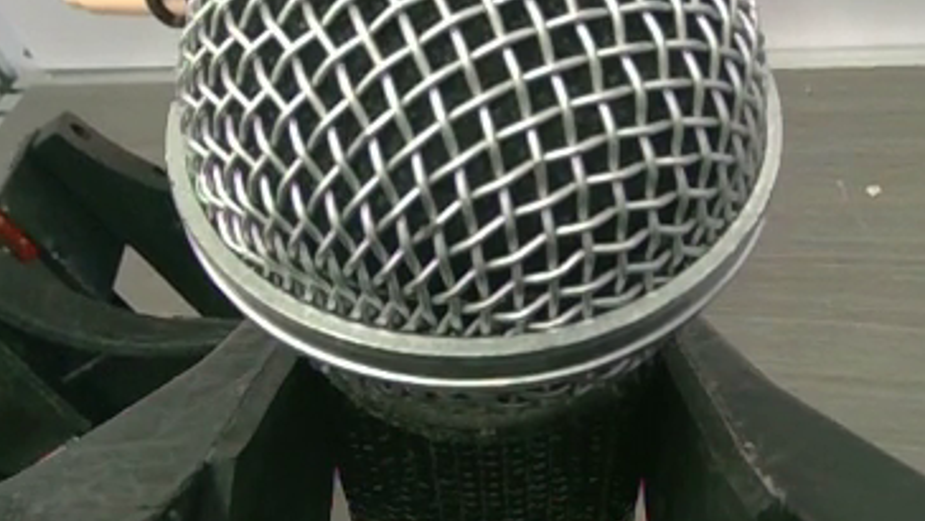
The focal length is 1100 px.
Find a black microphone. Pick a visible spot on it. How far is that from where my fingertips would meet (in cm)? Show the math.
Where the fingertips would meet: pixel (493, 315), depth ~ 14.9 cm
Black microphone: pixel (479, 118), depth ~ 8.0 cm
Forward = object depth - fingertip depth = 8.0 - 14.9 = -6.9 cm
Right of the fingertips ~ 0.0 cm
Down from the fingertips ~ -2.3 cm
Straight-line distance = sqrt(forward**2 + right**2 + down**2) = sqrt((-6.9)**2 + 0.0**2 + (-2.3)**2) = 7.3 cm
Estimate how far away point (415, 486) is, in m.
0.115
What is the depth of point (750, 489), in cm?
8.2
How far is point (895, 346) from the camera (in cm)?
54.8
